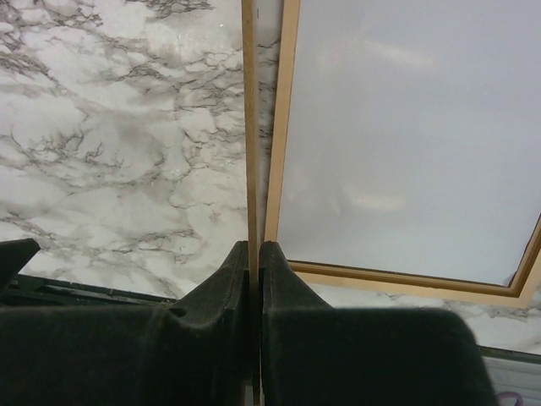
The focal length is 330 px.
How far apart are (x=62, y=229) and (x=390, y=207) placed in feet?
1.441

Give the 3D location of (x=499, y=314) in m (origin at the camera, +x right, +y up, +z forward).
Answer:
(0.305, -0.147, 0.441)

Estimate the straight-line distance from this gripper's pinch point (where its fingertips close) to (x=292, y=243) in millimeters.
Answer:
284

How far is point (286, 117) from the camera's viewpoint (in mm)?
355

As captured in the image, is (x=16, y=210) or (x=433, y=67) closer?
(x=433, y=67)

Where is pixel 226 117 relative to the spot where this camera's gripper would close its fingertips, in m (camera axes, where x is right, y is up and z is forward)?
(-0.047, 0.118, 0.229)

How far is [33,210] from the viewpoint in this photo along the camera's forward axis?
450mm

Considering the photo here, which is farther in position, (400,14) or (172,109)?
(172,109)

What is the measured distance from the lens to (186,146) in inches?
15.57

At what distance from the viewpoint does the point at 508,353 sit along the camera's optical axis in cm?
46.4

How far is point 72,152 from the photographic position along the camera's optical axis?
0.412 metres

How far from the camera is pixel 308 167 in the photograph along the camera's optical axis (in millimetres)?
390

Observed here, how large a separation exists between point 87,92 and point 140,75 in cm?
7.0

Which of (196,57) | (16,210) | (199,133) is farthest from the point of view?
(16,210)

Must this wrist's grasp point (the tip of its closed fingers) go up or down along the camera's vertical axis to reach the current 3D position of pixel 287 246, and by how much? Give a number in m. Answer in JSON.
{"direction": "down", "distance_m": 0.035}

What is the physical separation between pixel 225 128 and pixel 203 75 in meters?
0.061

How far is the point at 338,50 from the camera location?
0.341 meters

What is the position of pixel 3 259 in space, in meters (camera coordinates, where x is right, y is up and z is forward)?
(-0.208, -0.042, 0.253)

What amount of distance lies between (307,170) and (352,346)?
0.366 metres

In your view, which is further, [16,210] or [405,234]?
[16,210]

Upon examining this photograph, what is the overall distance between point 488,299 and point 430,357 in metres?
0.473

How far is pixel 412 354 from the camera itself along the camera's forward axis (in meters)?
0.031

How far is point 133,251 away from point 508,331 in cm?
52.7

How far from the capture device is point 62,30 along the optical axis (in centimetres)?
35.9

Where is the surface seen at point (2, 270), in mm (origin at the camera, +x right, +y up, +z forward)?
(-208, -50, 252)

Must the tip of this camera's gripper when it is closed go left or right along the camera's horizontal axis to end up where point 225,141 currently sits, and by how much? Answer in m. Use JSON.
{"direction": "left", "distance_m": 0.050}

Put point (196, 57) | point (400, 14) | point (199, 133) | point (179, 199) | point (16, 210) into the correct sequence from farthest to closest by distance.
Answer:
1. point (16, 210)
2. point (179, 199)
3. point (199, 133)
4. point (196, 57)
5. point (400, 14)
